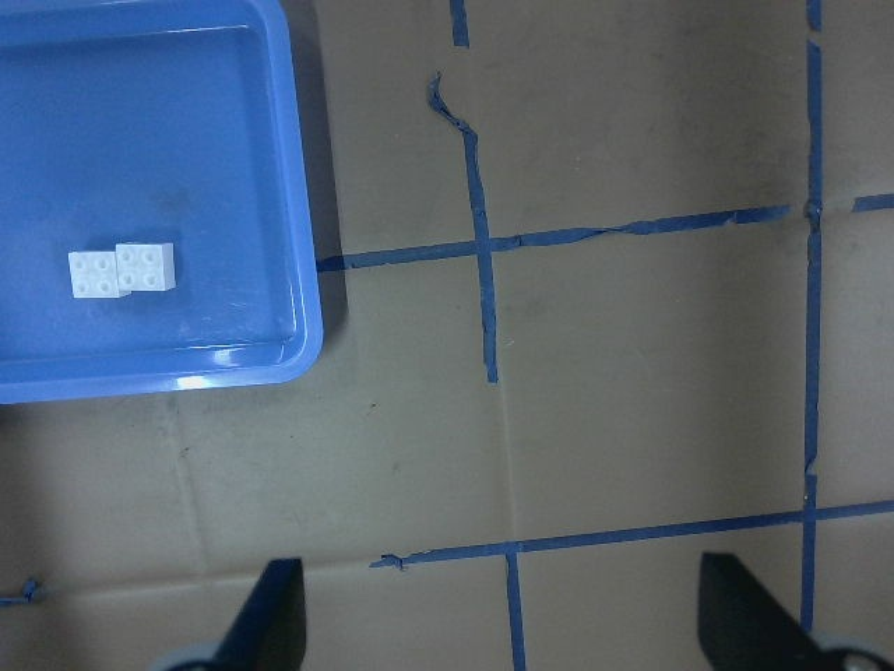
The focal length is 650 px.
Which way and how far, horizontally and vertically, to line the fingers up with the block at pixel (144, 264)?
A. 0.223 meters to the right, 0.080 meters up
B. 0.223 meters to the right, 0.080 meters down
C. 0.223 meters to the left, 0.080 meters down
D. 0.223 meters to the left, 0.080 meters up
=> D.
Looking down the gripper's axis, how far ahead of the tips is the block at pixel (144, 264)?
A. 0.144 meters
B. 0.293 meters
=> B.
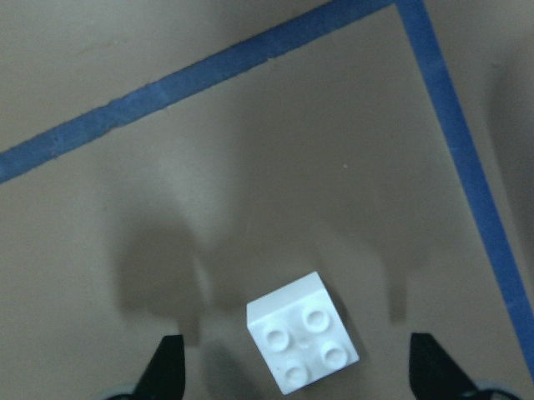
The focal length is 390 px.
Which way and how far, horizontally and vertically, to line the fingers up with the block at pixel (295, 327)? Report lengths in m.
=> 0.002 meters to the left, 0.012 meters up
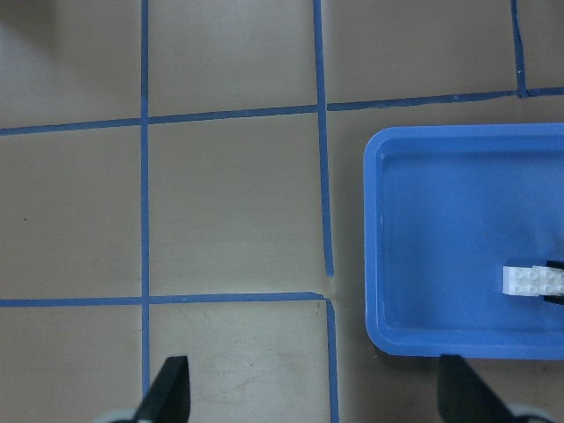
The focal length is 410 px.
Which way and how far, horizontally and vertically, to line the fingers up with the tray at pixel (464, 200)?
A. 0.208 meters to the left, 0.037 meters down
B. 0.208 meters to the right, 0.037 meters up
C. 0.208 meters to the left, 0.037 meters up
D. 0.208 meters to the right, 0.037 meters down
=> B.
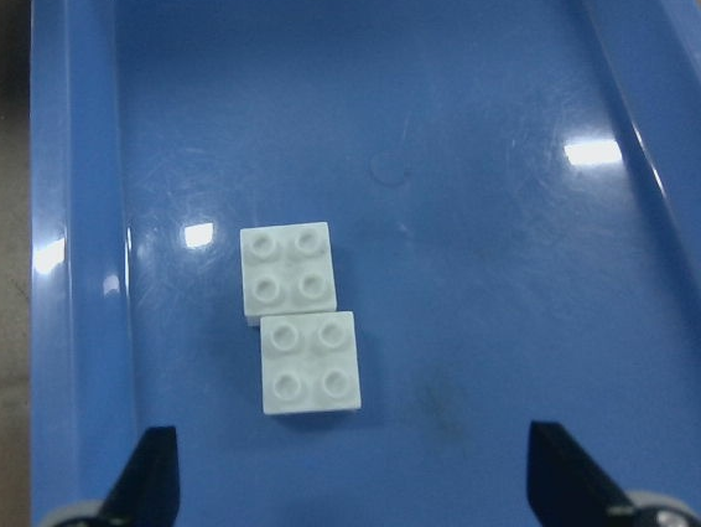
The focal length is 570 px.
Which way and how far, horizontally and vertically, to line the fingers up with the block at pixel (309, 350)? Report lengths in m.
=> 0.012 meters to the left, 0.016 meters up
